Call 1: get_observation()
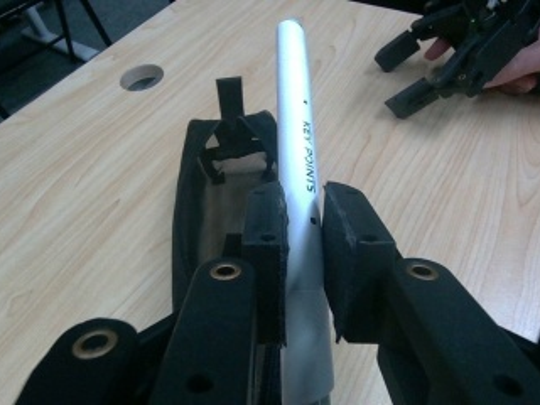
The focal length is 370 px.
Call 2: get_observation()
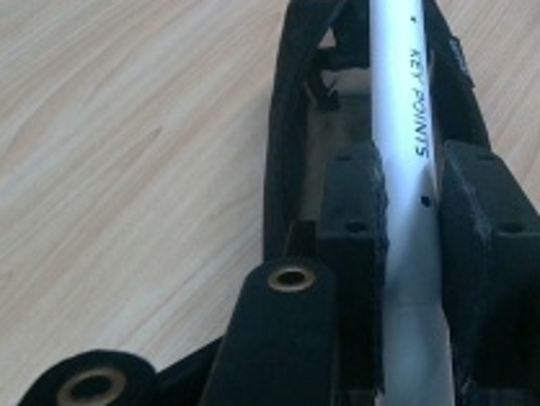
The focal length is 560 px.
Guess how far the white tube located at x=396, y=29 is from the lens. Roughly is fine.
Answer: 131 mm.
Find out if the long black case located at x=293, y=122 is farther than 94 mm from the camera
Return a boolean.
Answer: True
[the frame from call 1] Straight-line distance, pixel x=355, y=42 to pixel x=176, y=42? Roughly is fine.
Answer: 216 mm.
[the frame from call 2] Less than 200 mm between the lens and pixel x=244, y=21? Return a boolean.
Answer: False
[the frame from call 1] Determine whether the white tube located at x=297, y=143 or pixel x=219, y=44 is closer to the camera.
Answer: The white tube located at x=297, y=143.
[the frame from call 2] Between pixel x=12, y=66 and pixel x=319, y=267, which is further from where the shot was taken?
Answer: Pixel x=12, y=66.
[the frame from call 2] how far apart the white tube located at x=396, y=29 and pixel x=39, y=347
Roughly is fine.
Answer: 189 mm.
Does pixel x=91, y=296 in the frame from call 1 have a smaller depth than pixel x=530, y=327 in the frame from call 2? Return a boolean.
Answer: False
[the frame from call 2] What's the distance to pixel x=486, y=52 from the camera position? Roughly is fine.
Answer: 280 mm.
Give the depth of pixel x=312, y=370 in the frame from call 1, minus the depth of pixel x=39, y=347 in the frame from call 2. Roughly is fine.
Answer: -152 mm.
